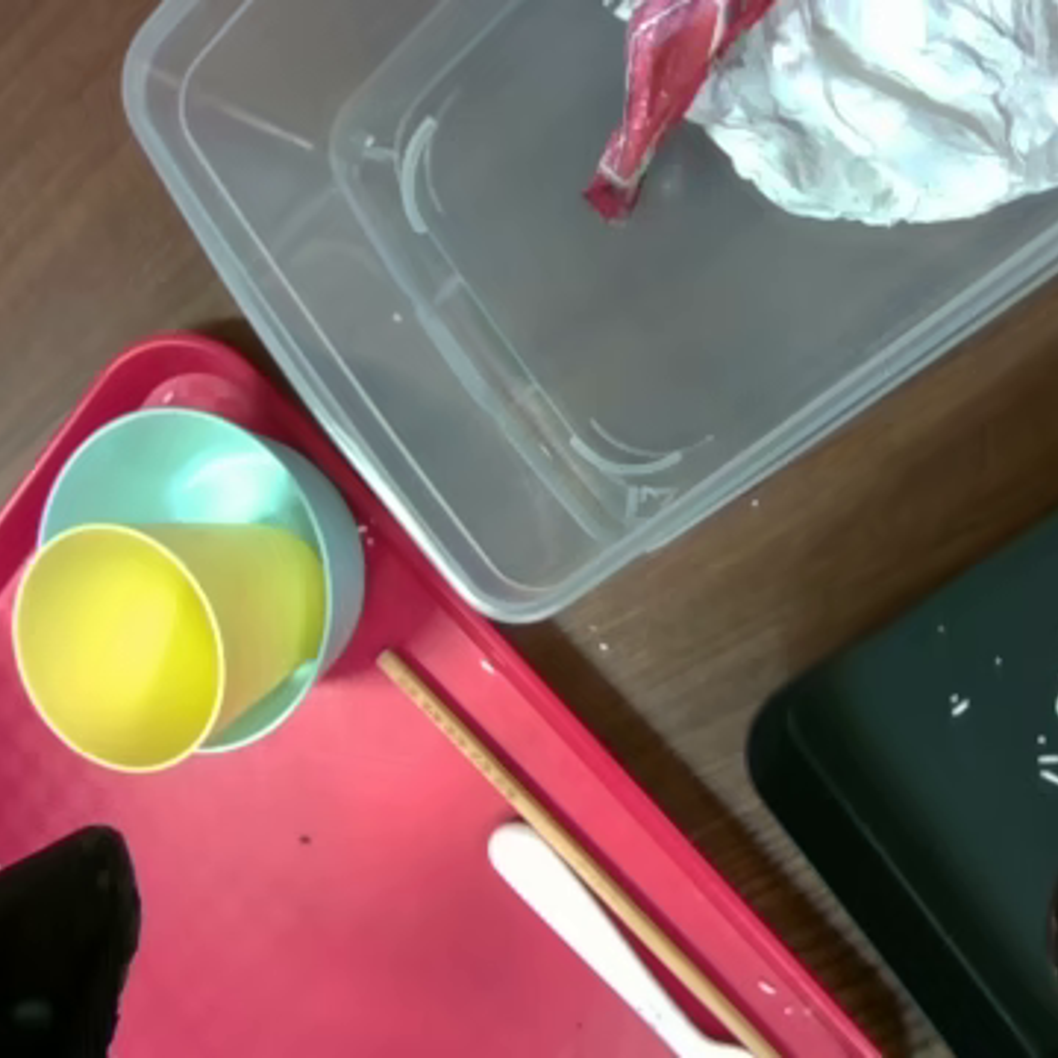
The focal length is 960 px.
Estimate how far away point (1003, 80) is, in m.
0.25
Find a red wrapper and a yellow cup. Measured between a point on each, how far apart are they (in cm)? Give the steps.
Red wrapper: at (662, 45), depth ≈ 28.3 cm
Yellow cup: at (171, 612), depth ≈ 31.4 cm
Difference across the image ≈ 23.4 cm
Depth difference = 31.4 − 28.3 = 3.1 cm
Distance = √(difference across the image² + depth difference²) = √(23.4² + 3.1²) = 23.6 cm
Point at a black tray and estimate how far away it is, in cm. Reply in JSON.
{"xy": [915, 806], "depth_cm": 31.6}
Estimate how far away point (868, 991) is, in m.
0.33
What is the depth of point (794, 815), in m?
0.32
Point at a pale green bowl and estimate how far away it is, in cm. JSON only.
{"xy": [171, 465], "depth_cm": 34.8}
